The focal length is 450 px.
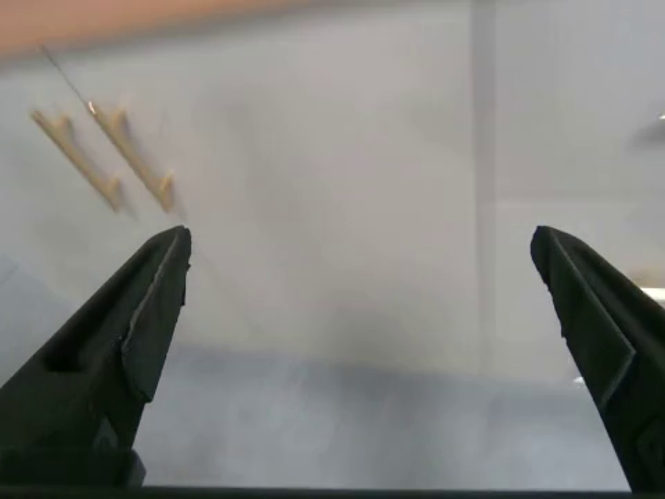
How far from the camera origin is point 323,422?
90.7 cm

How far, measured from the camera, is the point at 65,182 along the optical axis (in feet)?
1.999

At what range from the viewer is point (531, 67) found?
35.1 centimetres

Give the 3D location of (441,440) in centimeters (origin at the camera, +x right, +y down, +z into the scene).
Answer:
(19.6, 34.3, 81.8)

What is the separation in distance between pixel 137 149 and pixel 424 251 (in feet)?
1.181

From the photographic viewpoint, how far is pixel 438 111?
39.9 cm

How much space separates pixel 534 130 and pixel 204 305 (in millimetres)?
615

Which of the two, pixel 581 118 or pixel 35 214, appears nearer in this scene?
pixel 581 118

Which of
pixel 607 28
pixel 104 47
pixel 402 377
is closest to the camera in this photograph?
pixel 607 28

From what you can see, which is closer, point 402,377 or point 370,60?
point 370,60

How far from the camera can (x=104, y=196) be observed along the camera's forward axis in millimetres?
569

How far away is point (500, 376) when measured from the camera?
0.767 metres

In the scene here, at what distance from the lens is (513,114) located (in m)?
0.386

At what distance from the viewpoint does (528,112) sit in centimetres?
38.2

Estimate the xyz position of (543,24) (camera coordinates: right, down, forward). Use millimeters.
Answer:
(152, -163, 325)

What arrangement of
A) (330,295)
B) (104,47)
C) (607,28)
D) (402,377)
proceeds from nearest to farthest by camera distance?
(607,28) → (104,47) → (330,295) → (402,377)

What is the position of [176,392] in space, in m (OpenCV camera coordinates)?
(-0.361, 0.331, 1.048)

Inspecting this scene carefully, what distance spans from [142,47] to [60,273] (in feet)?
1.939

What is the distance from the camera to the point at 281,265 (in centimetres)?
65.0

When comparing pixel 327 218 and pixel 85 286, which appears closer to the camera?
pixel 327 218

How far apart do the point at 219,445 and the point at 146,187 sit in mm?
602

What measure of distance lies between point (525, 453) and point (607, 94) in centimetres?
63.1

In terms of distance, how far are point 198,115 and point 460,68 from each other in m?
0.260
